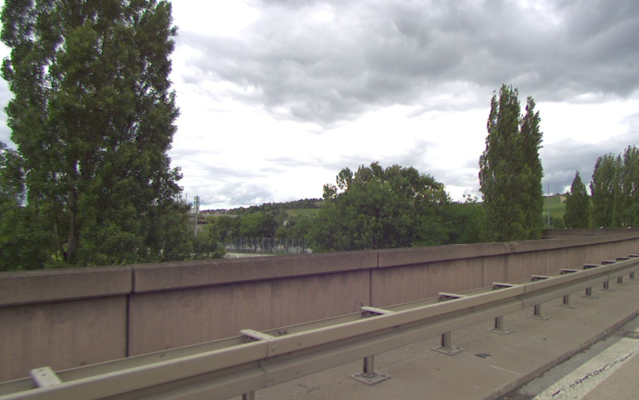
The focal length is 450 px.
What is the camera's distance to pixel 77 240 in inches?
492

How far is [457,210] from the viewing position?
47.2m

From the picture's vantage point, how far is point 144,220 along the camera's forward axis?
586 inches

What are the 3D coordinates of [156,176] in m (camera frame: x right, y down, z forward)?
(-5.53, -0.74, 15.23)

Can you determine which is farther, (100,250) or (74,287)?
(100,250)

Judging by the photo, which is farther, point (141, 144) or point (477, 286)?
point (141, 144)

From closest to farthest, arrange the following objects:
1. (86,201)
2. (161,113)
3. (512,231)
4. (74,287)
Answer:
(74,287) → (86,201) → (161,113) → (512,231)

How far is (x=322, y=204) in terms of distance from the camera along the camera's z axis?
156 feet

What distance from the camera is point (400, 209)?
1773 inches

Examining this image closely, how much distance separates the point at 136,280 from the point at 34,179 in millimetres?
4106

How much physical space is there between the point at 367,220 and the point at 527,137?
17.5 meters

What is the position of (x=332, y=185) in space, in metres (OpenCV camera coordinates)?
(1.66, -1.66, 54.26)

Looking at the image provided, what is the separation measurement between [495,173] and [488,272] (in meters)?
38.0

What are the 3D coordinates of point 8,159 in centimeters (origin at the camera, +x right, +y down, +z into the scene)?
(-932, -116, 1342)

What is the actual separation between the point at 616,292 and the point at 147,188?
12.6 m

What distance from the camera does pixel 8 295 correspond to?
1413 centimetres

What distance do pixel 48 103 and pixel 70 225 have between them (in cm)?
386

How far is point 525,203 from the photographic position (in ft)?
139

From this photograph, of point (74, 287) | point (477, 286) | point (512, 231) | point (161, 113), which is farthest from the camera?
point (512, 231)

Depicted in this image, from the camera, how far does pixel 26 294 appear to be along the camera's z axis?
13493 millimetres

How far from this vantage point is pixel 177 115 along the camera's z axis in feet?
56.5

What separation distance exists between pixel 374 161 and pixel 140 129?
39.8 metres

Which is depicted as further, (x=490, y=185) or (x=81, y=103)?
(x=490, y=185)
